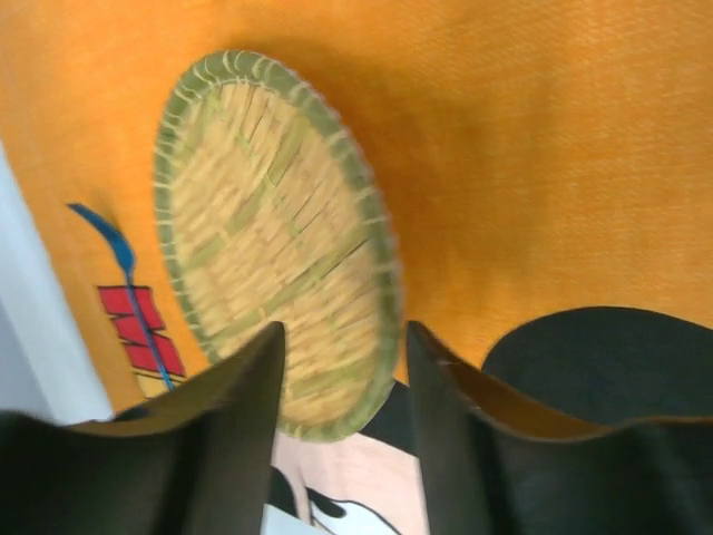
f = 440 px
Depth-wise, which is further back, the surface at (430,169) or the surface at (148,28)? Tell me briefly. The surface at (148,28) is more distant.
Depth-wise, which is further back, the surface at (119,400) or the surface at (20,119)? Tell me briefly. The surface at (119,400) is more distant.
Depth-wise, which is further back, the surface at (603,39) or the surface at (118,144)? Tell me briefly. The surface at (118,144) is more distant.
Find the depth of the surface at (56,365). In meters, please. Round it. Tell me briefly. About 0.46 m from the camera.
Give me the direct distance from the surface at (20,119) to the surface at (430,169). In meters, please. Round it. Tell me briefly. Around 0.32 m.
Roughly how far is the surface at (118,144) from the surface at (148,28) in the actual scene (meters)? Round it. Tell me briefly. Estimated: 0.08 m.
